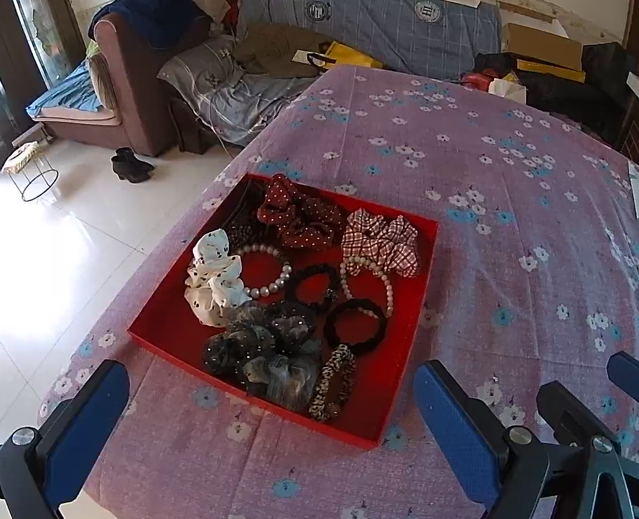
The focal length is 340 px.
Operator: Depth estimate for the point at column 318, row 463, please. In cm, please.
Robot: 23
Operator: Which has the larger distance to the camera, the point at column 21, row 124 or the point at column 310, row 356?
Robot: point at column 21, row 124
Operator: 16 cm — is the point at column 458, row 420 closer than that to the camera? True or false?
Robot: true
